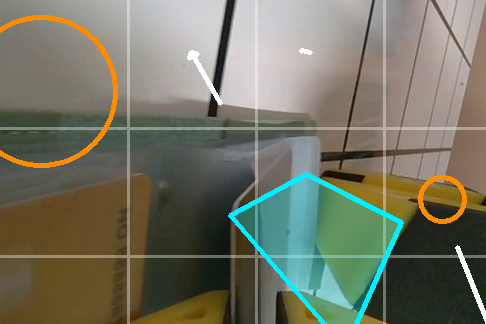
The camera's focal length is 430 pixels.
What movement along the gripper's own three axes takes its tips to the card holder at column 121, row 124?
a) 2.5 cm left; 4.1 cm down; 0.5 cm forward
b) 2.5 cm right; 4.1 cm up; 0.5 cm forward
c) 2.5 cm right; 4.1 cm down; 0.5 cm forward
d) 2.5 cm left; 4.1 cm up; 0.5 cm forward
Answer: d) 2.5 cm left; 4.1 cm up; 0.5 cm forward
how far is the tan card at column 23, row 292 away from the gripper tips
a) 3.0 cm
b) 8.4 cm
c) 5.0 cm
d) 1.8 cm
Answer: c) 5.0 cm
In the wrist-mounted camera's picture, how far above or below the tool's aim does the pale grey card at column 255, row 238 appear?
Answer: 1.0 cm up
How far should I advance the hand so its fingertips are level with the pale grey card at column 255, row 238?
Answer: 1.3 cm
